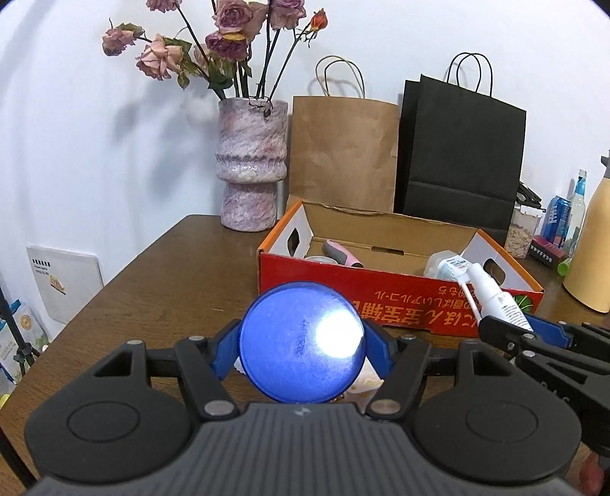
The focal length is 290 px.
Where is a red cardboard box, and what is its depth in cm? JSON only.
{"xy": [388, 292], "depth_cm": 25.9}
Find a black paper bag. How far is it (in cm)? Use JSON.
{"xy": [460, 138], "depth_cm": 42.1}
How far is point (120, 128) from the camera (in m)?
0.527
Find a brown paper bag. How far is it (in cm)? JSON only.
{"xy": [344, 147], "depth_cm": 48.2}
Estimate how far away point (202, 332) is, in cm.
25.6
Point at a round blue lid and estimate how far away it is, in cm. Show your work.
Location: (301, 336)
Edge pixels: (239, 342), (364, 342)
Apparent span = 364 - 239 = 125 px
True span ≈ 5.9 cm
Distance from the camera = focal length · true span / apparent span = 290 · 5.9 / 125 = 13.7 cm
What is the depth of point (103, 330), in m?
0.232
